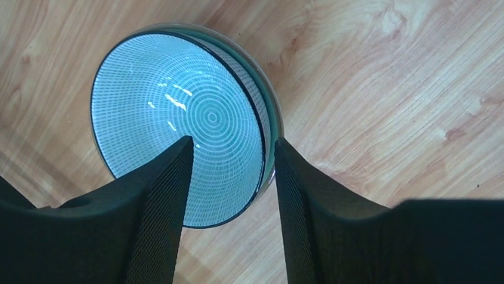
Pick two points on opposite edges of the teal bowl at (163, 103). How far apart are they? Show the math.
Actual size ≈ 10.5 cm
Edge pixels: (100, 65), (263, 179)
Apparent size = √((263 - 100)² + (179 - 65)²) = 199 px
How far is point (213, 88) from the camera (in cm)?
19.0
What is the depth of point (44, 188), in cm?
31.1
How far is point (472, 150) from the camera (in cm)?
21.0
